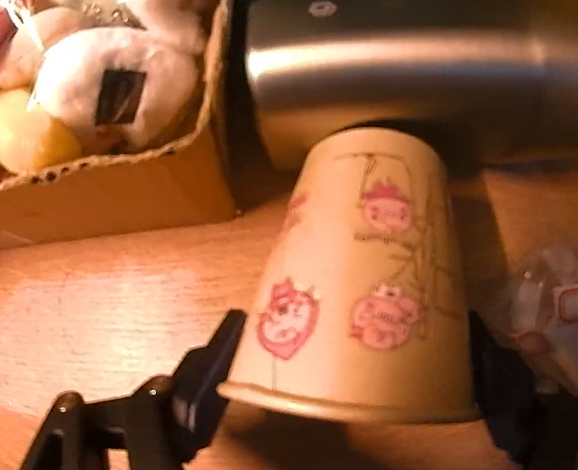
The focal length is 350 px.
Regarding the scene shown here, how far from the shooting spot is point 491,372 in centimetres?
7.4

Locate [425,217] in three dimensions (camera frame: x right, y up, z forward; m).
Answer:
(0.032, 0.004, 0.077)

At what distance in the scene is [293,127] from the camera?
0.309ft

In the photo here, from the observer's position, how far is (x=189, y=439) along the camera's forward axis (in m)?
0.07

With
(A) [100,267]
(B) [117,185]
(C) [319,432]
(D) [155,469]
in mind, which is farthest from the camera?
(A) [100,267]

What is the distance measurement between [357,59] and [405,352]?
71 millimetres

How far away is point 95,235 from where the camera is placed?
0.12 m

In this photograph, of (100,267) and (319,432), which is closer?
(319,432)

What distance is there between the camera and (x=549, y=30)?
69mm

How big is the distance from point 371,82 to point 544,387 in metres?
0.09

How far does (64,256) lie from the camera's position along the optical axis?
0.12 meters

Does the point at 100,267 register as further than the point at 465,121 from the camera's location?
Yes

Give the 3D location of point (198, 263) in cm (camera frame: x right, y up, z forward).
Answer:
(-3.3, -1.0, 12.2)

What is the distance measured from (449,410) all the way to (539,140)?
0.312ft

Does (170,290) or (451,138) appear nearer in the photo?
(451,138)

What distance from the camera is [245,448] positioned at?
0.330 ft

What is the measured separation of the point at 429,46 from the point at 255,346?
8.7 centimetres

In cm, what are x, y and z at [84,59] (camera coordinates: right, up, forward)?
(-6.3, 5.0, 8.0)

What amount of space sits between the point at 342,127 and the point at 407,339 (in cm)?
6.0

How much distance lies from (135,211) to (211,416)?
65 mm

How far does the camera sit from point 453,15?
7.6cm

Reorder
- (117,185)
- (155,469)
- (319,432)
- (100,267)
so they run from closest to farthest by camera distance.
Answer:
1. (155,469)
2. (117,185)
3. (319,432)
4. (100,267)

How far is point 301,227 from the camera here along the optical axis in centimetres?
8.2
